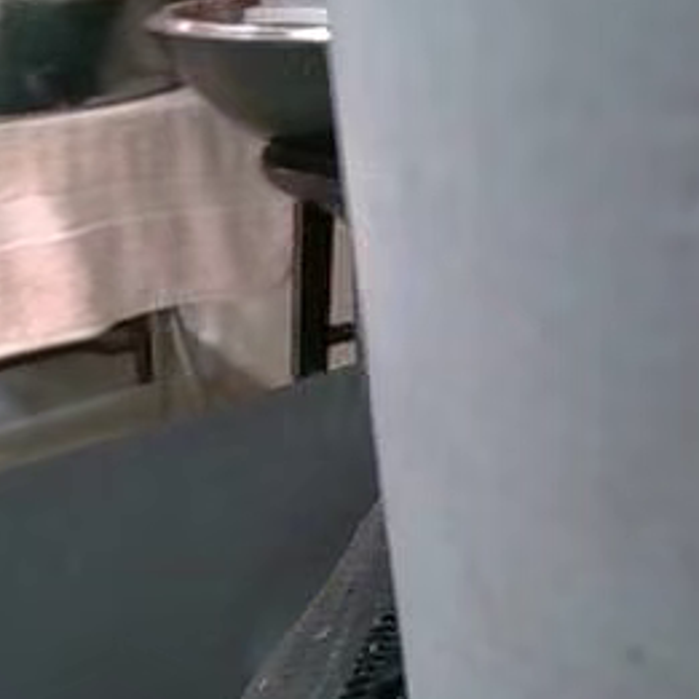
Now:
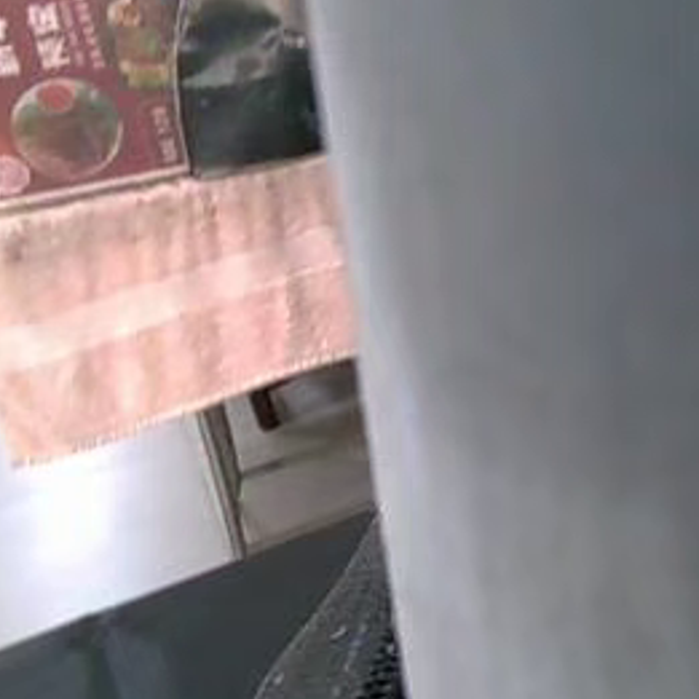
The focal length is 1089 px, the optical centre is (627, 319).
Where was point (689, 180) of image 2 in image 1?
out of view
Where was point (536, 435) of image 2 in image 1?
out of view
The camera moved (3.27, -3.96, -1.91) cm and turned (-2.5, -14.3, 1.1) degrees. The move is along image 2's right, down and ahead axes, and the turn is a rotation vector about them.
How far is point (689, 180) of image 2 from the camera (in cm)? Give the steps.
In image 1: out of view, so can't triangulate
Depth ≈ 4.4 cm
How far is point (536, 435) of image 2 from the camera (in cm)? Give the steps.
In image 1: out of view, so can't triangulate
Depth ≈ 5.2 cm
